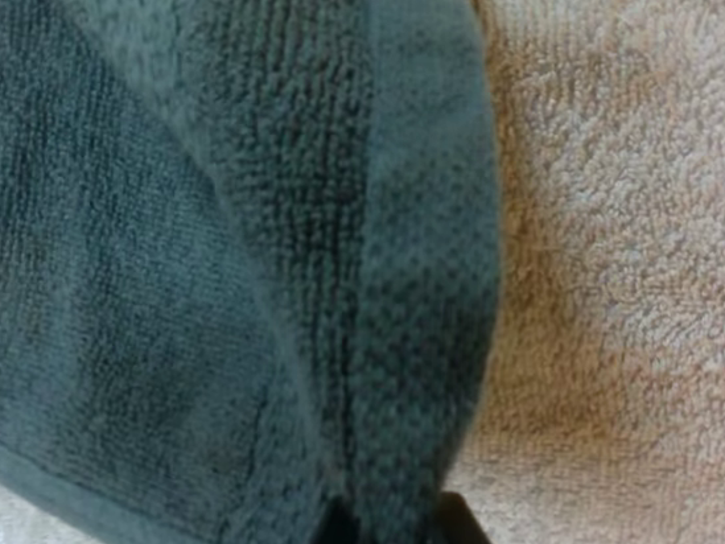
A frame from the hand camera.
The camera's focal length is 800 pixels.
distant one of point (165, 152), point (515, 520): Point (515, 520)
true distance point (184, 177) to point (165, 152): 0.6 cm
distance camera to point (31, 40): 15.7 cm
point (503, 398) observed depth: 20.0 cm
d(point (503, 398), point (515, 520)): 3.4 cm
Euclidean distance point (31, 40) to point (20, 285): 4.8 cm
